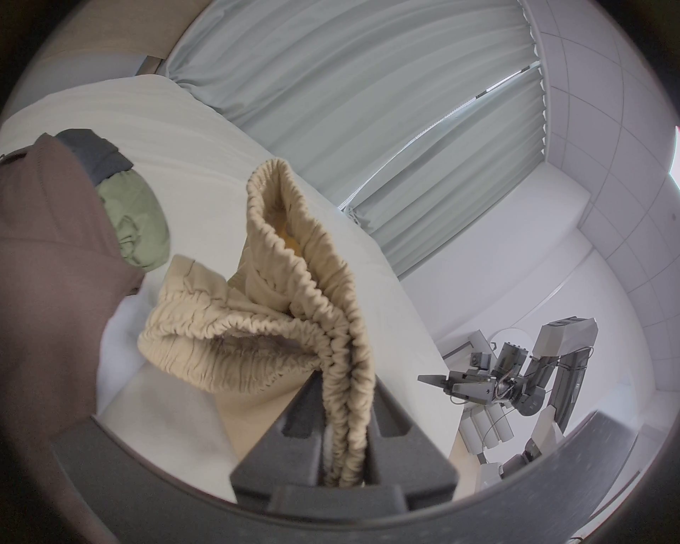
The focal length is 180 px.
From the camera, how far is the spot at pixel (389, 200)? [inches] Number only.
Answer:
54.5
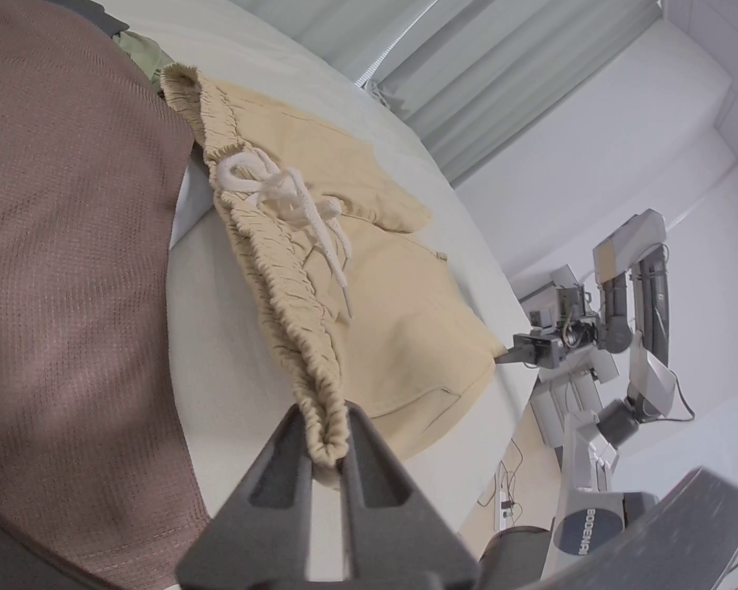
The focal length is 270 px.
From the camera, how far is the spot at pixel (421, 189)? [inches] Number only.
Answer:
29.8
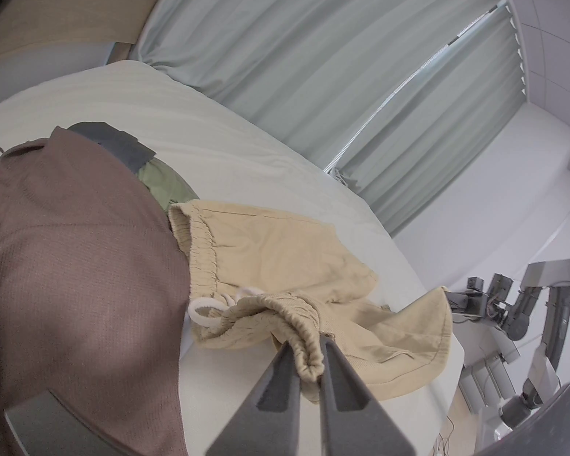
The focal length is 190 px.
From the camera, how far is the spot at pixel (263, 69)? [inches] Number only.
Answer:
33.8
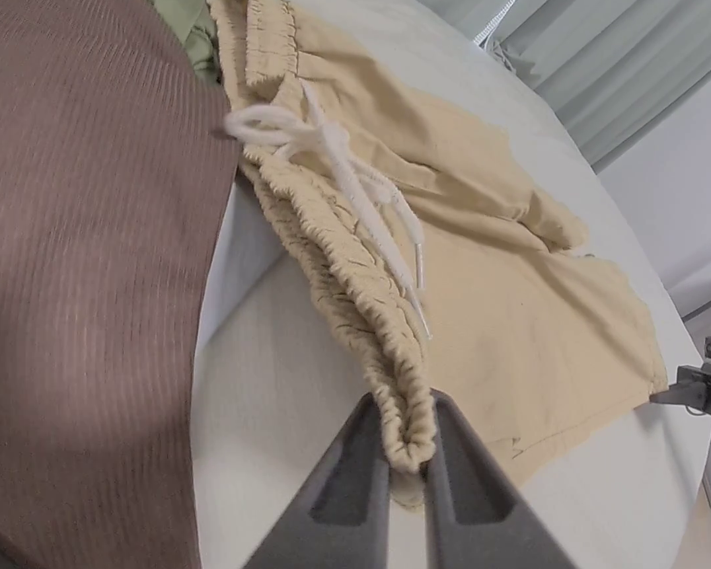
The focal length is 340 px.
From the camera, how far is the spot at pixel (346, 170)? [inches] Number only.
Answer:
5.0
